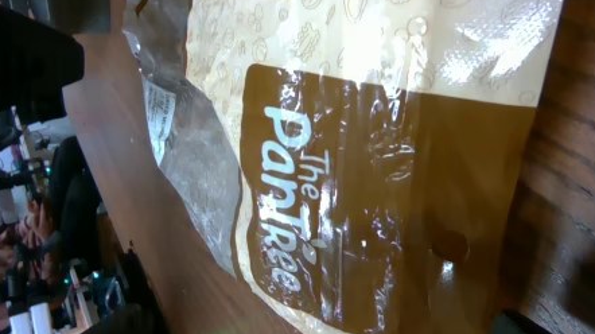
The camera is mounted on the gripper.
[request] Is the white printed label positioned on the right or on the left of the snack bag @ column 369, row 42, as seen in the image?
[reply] left
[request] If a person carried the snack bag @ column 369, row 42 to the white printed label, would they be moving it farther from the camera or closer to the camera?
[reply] farther
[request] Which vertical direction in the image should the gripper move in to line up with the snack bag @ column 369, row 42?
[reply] up
